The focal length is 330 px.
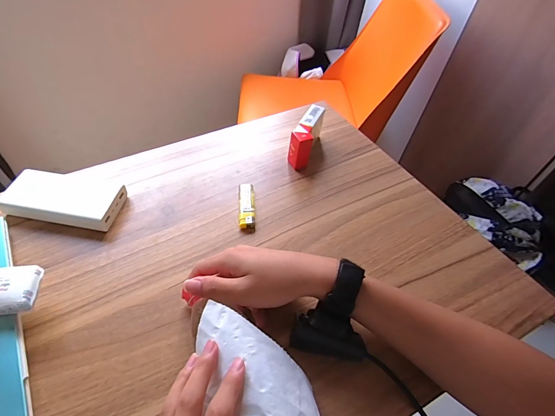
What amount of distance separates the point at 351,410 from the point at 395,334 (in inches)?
3.37

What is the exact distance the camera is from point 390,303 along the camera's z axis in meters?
0.320

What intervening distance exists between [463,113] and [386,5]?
0.460m

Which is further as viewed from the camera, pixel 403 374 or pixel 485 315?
pixel 485 315

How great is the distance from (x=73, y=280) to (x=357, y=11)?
147.8 cm

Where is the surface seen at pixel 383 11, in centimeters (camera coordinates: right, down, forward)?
(34.5, -65.1, 112.6)

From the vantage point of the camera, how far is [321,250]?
1.433 ft

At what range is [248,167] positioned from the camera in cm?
52.4

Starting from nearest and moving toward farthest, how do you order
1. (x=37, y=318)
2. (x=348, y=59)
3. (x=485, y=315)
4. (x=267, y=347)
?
(x=267, y=347) < (x=37, y=318) < (x=485, y=315) < (x=348, y=59)

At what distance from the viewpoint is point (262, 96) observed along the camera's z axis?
119.9cm

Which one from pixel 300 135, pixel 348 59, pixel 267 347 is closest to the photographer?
pixel 267 347

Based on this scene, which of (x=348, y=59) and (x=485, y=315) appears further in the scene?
(x=348, y=59)

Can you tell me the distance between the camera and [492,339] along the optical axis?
12.65 inches

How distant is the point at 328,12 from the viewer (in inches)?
57.16

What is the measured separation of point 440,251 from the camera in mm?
452

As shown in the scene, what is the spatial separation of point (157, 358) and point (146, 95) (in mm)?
1292

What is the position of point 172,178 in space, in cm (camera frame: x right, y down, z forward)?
(-16.5, -4.6, 49.5)

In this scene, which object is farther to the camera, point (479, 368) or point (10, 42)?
point (10, 42)

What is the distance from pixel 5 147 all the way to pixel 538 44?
166.7cm

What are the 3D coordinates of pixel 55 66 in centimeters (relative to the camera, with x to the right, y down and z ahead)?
(-77.4, -49.5, 107.2)

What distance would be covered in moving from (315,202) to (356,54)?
0.992 metres

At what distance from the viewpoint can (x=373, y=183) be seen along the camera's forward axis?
0.528 metres

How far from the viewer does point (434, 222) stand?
0.486 meters
